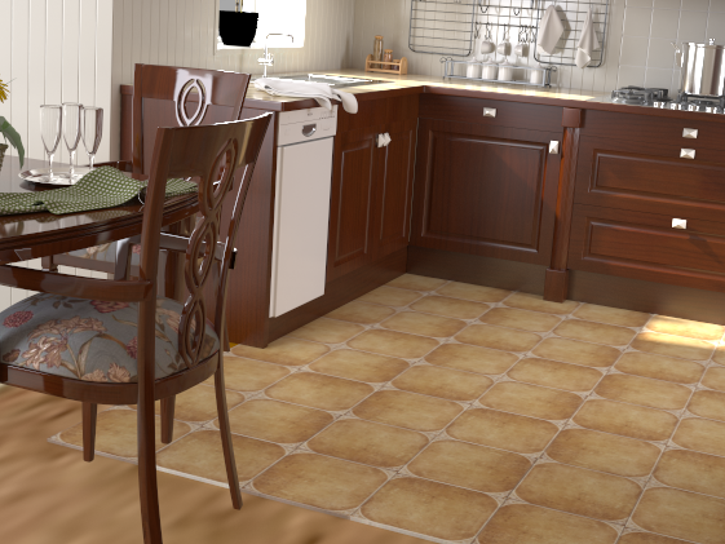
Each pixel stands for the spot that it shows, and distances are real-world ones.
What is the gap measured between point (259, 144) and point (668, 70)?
3.24m

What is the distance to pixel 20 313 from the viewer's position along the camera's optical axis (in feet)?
6.51

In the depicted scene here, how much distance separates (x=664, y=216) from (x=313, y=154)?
144 centimetres

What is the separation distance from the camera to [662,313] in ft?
14.7

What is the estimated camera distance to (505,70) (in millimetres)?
4984

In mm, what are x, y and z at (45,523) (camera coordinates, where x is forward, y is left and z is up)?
(2502, 683, -543)

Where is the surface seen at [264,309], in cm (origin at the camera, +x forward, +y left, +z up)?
(373, 32, -12)

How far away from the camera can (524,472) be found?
2907mm

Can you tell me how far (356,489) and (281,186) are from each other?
49.0 inches

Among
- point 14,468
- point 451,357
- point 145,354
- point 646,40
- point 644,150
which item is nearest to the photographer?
point 145,354

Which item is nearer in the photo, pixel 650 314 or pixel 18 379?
pixel 18 379

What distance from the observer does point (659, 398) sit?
3.52 m

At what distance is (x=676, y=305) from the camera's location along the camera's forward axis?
4450 millimetres

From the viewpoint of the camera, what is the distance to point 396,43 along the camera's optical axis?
5.30m

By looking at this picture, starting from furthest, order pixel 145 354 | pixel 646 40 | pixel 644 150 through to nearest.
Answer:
pixel 646 40, pixel 644 150, pixel 145 354

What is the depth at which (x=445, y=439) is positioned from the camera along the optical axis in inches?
121

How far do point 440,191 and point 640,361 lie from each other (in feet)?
4.06

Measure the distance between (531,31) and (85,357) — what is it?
3.54 meters

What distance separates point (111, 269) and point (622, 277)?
7.88 ft

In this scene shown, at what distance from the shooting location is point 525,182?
458 cm

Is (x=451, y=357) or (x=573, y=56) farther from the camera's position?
(x=573, y=56)

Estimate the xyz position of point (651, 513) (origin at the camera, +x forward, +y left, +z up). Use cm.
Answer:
(271, -68, -57)

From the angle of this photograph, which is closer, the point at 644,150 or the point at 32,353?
the point at 32,353
